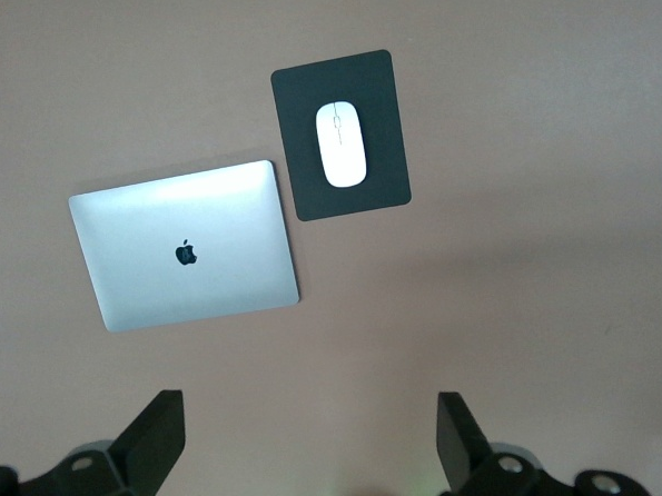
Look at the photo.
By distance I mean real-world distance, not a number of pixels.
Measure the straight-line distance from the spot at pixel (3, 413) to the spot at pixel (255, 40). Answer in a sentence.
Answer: A string stretched from the spot at pixel (3, 413) to the spot at pixel (255, 40) would measure 0.710 m.
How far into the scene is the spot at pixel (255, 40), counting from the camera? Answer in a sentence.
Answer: The spot at pixel (255, 40) appears at a camera distance of 0.577 m.
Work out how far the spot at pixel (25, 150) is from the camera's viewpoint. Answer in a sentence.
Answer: The depth of the spot at pixel (25, 150) is 0.620 m.
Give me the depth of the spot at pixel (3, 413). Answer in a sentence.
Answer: The camera is separated from the spot at pixel (3, 413) by 0.705 m.
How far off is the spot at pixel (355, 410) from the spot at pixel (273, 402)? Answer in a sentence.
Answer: The actual distance between the spot at pixel (273, 402) and the spot at pixel (355, 410) is close to 0.131 m.
